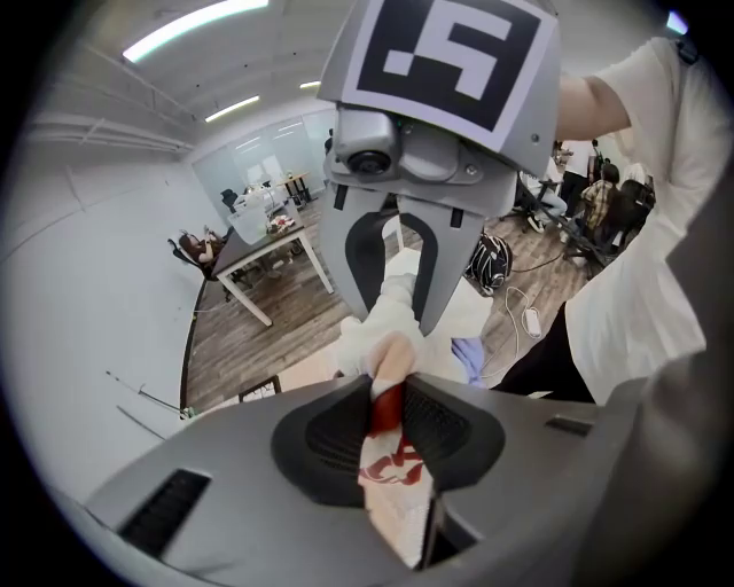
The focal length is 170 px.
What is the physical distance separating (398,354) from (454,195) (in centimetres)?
10.2

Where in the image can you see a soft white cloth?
(395, 475)

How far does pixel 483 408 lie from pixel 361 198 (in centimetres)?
12.4

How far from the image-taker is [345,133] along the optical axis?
59 millimetres

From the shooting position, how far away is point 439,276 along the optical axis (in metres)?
0.108

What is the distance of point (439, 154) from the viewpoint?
0.068 meters

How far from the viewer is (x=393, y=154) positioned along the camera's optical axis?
0.066 m

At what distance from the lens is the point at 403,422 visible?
0.323ft

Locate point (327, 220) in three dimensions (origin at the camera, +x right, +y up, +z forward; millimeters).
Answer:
(-32, 49, 110)

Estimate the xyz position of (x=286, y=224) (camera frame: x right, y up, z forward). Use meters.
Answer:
(-0.780, 0.604, 1.361)

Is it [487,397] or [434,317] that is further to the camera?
[434,317]

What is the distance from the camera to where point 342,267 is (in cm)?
12.5

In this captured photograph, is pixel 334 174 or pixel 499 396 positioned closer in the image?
pixel 499 396

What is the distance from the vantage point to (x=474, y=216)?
0.085 meters

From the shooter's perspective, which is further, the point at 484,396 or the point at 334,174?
the point at 334,174

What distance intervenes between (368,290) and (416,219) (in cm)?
6.5

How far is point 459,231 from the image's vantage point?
93 millimetres

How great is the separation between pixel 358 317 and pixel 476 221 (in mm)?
107
